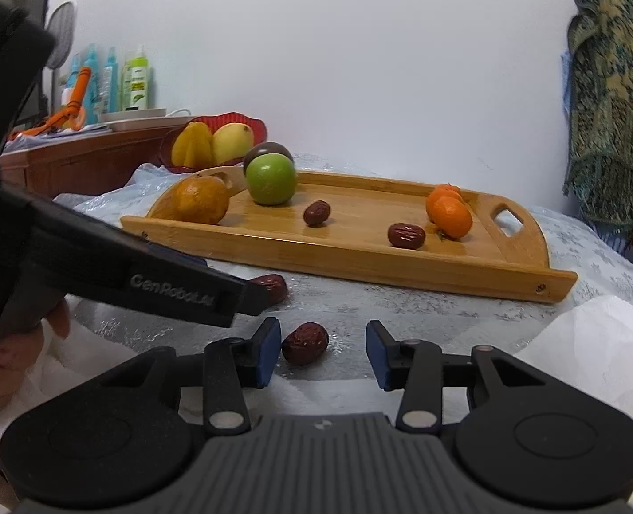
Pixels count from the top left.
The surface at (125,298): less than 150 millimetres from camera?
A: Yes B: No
A
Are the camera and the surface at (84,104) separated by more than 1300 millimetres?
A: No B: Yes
A
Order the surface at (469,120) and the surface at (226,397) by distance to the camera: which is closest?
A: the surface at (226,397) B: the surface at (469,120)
A
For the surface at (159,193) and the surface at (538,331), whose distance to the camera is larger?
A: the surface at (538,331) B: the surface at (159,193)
B
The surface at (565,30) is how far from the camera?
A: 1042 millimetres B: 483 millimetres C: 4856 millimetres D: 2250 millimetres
B
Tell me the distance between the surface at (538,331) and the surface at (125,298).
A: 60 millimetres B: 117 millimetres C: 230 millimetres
C
